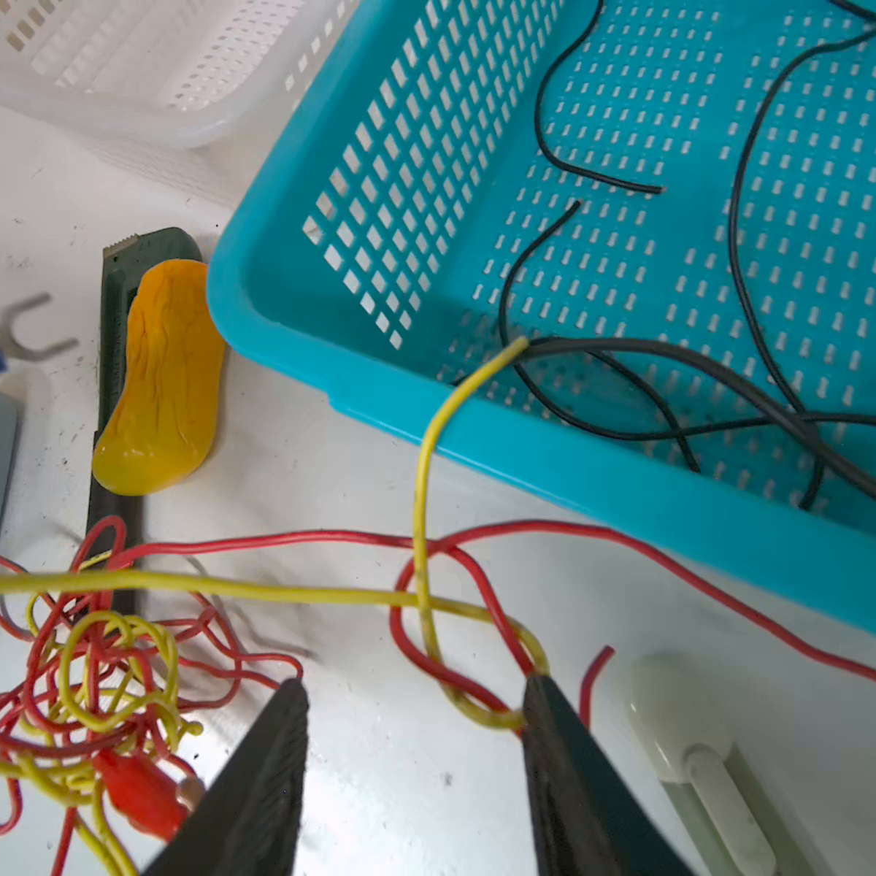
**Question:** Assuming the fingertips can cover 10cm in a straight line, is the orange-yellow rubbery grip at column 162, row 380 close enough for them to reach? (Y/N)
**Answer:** N

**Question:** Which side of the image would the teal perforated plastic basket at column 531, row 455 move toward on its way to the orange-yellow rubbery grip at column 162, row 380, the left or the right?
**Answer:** left

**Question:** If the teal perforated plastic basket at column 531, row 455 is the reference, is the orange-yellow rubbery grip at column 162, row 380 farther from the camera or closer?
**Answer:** farther

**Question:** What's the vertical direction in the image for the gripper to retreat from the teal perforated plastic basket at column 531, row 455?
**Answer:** down

